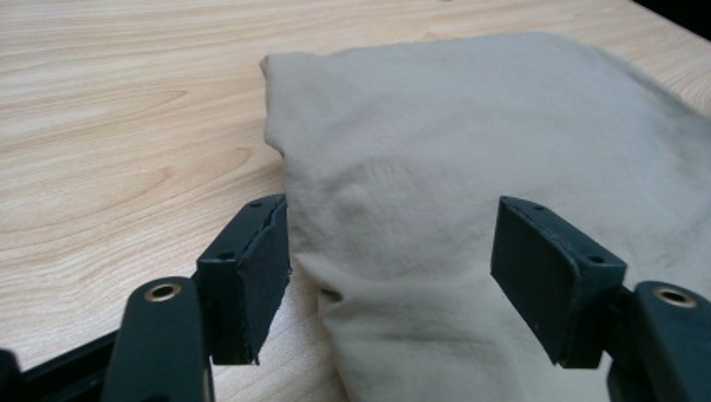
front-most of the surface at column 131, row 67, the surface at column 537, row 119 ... the surface at column 537, row 119
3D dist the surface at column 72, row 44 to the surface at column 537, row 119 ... 29 centimeters
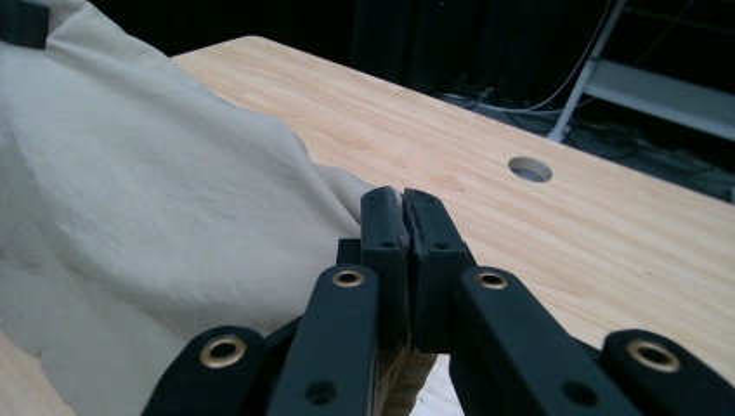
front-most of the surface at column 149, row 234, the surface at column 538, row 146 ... the surface at column 149, row 234
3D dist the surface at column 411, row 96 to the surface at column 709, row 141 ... 192 centimeters
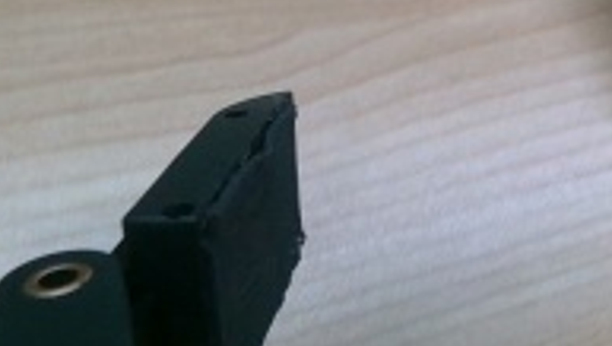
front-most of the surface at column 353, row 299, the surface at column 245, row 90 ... the surface at column 353, row 299
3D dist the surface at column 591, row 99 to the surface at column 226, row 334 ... 12 centimeters
